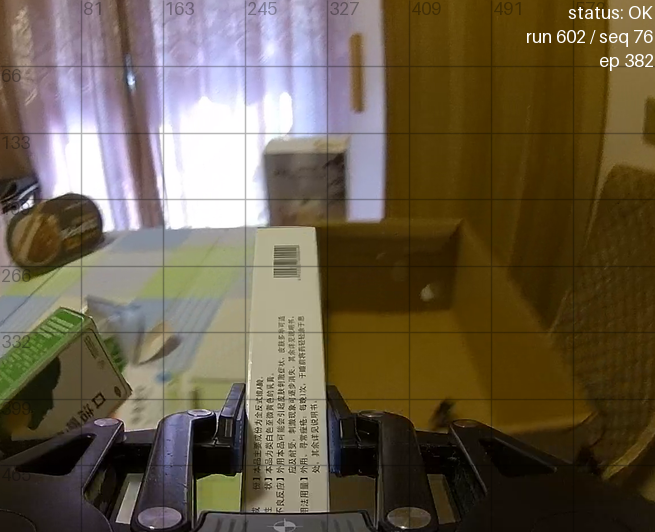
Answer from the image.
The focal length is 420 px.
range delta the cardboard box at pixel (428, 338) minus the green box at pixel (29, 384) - 361 millimeters.
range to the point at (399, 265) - 526 millimeters.
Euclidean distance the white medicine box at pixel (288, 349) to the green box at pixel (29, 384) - 125 millimeters.
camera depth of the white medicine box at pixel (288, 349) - 129 millimeters.
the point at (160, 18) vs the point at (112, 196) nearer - The point at (160, 18).
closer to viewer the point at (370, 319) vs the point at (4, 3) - The point at (370, 319).
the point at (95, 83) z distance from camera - 1383 millimeters.
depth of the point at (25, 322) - 533 millimeters.
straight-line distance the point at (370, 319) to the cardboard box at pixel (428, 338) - 80 millimeters.
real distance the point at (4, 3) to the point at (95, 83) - 704 millimeters.
